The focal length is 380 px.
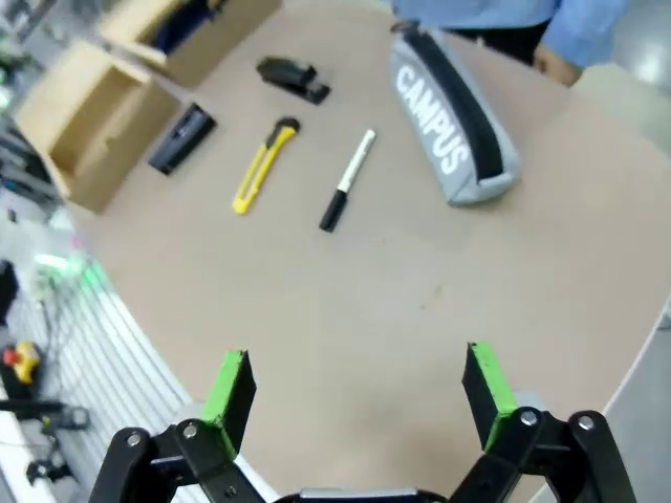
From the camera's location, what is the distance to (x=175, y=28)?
58.4 cm

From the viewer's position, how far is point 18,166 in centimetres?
171.7

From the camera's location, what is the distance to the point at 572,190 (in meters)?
0.362

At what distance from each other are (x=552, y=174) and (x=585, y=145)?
2.53 inches

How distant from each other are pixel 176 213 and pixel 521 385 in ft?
1.613

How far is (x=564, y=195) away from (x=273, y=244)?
1.121 ft

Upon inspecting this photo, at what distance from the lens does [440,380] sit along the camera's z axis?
35.9cm

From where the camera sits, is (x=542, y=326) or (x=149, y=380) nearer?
(x=542, y=326)

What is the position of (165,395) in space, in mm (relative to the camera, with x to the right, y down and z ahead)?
(-303, 241, 605)

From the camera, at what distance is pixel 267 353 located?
421 millimetres

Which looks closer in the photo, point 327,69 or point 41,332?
point 327,69

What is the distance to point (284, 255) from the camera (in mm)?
447

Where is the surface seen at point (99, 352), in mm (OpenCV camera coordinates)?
(-495, 195, 679)

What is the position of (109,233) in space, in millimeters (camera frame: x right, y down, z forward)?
(-376, -44, 560)

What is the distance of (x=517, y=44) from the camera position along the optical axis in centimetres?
50.3

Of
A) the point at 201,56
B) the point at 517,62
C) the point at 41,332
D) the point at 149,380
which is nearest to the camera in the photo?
the point at 517,62

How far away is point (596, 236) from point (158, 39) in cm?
76.9

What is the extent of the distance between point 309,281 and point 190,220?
8.13 inches

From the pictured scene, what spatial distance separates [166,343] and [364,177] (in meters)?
0.333

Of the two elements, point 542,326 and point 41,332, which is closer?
point 542,326

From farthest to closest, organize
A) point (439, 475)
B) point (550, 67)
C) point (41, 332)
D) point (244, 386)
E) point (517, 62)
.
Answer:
point (41, 332) → point (550, 67) → point (517, 62) → point (439, 475) → point (244, 386)

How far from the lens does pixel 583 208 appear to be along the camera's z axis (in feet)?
1.160

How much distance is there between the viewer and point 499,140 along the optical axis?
32.7 centimetres
